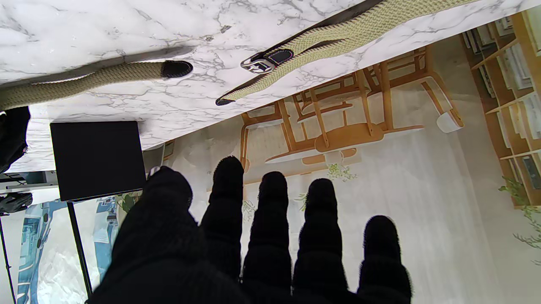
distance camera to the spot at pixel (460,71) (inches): 22.1
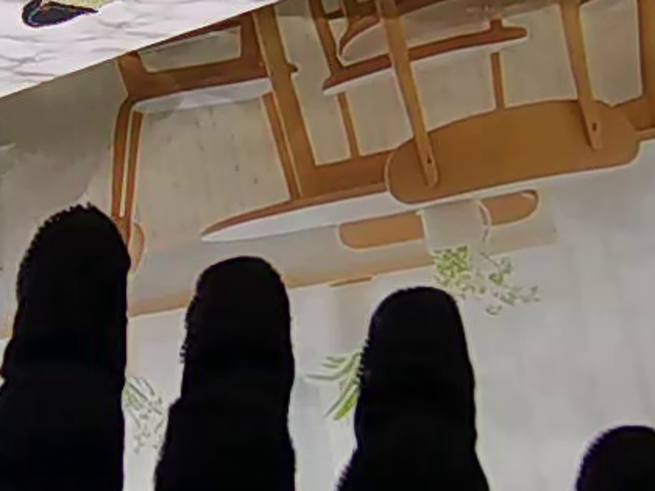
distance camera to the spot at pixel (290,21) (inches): 27.5
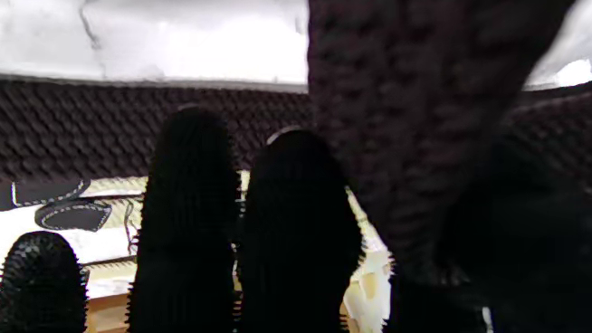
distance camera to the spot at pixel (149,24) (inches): 6.0
